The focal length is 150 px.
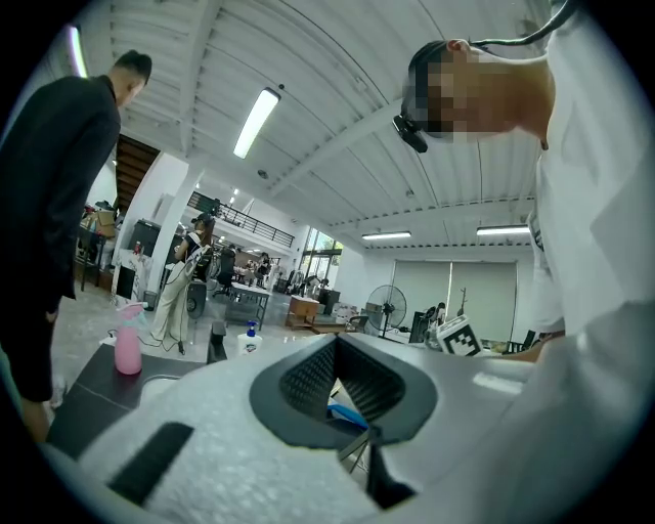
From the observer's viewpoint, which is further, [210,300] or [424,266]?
[424,266]

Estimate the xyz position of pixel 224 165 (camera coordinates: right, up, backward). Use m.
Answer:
(-2.154, 1.961, -2.505)

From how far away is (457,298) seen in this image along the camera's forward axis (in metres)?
3.398

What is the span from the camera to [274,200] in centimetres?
337.4

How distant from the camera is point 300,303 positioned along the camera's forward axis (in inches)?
133.77

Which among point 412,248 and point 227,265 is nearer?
point 227,265

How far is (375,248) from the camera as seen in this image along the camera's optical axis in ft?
16.675

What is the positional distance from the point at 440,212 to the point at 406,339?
345.1 centimetres

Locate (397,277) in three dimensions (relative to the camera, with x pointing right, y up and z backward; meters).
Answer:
(2.127, -0.538, -4.605)

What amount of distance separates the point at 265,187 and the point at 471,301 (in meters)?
5.832

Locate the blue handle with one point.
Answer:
[347,415]

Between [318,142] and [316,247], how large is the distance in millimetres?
4137

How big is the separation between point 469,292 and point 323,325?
3967 mm

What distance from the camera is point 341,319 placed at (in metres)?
4.521

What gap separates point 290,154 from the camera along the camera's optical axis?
6.812 ft

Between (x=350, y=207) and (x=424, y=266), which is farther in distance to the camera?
(x=424, y=266)

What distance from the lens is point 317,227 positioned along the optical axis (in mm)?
4221

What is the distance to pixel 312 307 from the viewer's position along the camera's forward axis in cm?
358.6
